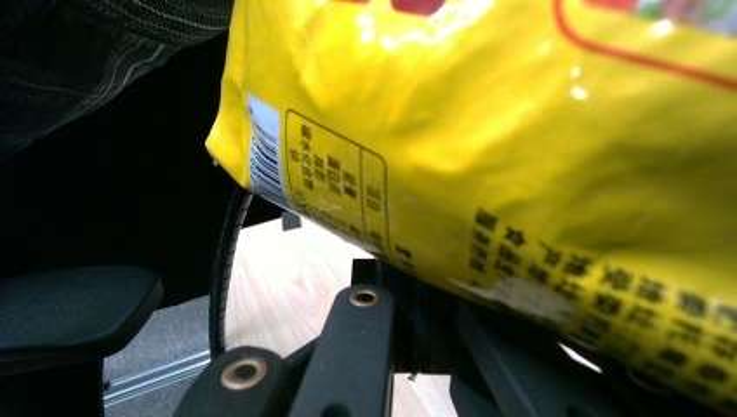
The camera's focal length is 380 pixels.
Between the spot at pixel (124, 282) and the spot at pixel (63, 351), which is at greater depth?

the spot at pixel (124, 282)

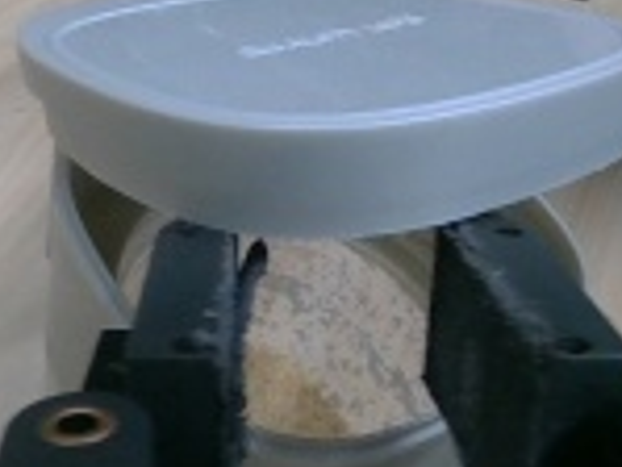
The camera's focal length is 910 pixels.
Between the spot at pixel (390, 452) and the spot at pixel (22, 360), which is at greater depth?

the spot at pixel (22, 360)

